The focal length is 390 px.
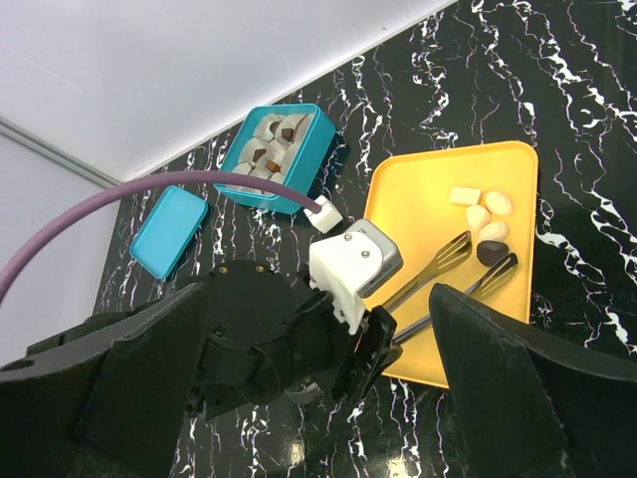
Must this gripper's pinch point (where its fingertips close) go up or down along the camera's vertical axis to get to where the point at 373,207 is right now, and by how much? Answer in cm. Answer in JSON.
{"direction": "up", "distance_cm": 7.1}

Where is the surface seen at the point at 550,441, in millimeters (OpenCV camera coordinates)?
(42, 36, 70)

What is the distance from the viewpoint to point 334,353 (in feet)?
0.993

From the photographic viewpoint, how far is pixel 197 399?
0.254 metres

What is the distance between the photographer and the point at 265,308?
0.722 feet

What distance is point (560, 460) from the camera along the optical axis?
70 millimetres

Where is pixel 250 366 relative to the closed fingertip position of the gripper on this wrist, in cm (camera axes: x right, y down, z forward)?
(-4.0, 5.2, 7.5)

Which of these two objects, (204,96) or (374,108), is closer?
(374,108)

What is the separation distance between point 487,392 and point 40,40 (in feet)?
3.080

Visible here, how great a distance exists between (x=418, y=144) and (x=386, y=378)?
336 millimetres

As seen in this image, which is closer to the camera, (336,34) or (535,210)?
(535,210)

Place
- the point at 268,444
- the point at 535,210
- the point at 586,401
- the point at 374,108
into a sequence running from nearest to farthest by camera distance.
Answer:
the point at 586,401 < the point at 535,210 < the point at 268,444 < the point at 374,108

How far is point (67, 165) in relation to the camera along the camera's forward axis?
986 millimetres

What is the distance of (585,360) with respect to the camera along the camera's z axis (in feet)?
0.240

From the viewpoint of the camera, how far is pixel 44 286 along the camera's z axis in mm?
875

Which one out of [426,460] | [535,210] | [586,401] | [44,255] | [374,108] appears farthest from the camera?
[44,255]

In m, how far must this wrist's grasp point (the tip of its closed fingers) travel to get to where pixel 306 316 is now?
0.142

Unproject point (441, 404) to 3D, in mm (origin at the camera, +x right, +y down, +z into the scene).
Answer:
(130, 176, 422)

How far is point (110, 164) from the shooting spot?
103.4cm

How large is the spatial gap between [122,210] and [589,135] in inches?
39.77

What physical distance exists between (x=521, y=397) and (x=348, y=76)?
0.740 m

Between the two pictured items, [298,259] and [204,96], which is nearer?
[298,259]

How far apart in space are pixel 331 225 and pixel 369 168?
35.4 cm

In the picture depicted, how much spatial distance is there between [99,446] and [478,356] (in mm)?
91

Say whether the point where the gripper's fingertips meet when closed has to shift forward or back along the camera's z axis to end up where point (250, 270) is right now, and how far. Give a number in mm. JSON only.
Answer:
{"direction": "forward", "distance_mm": 82}

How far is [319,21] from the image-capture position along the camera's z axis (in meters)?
0.709

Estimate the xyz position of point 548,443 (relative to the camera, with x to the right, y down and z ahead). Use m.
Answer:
(0.042, 0.037, 0.071)
